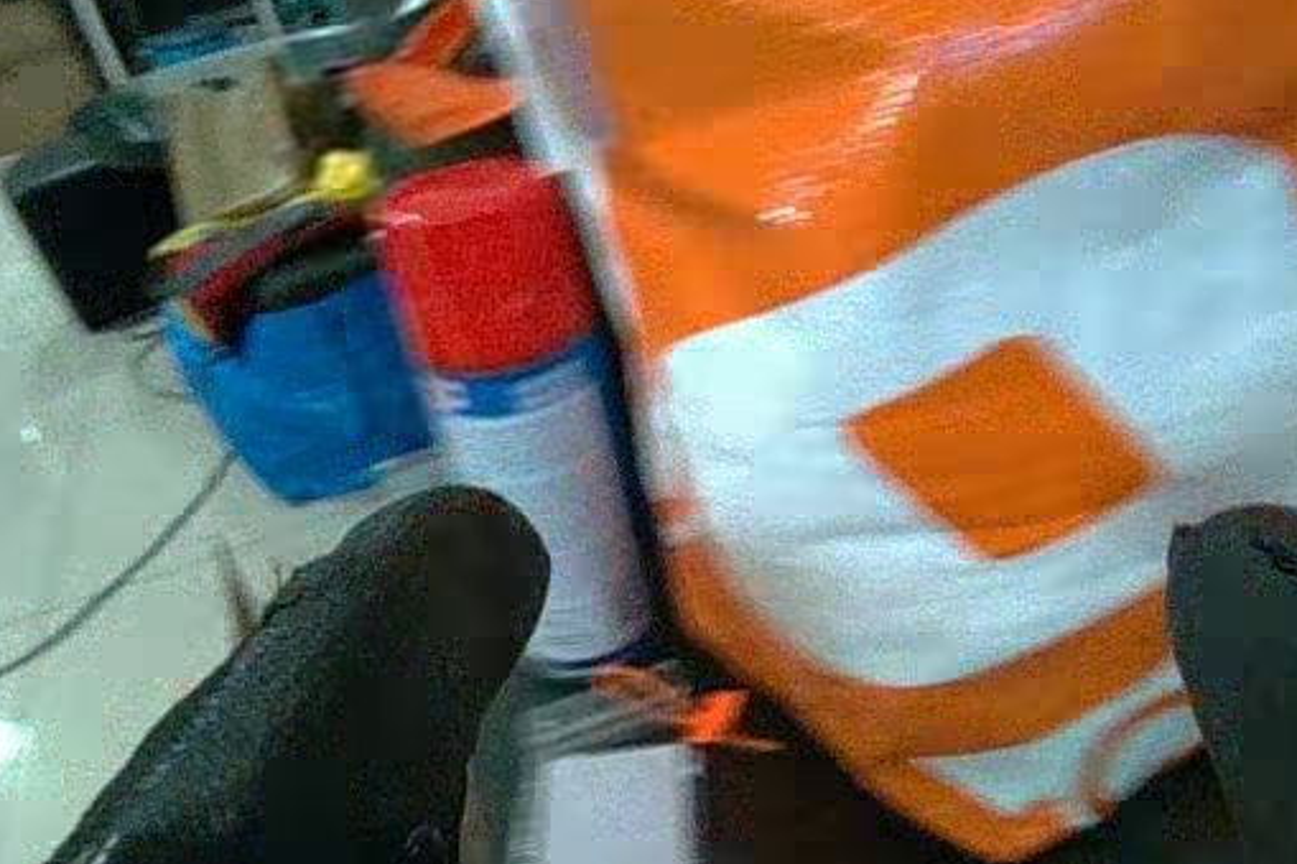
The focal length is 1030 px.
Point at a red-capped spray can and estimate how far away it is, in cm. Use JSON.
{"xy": [480, 238], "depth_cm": 28.6}
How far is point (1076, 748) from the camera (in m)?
0.299
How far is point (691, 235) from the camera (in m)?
0.230
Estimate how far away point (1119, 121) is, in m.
0.205
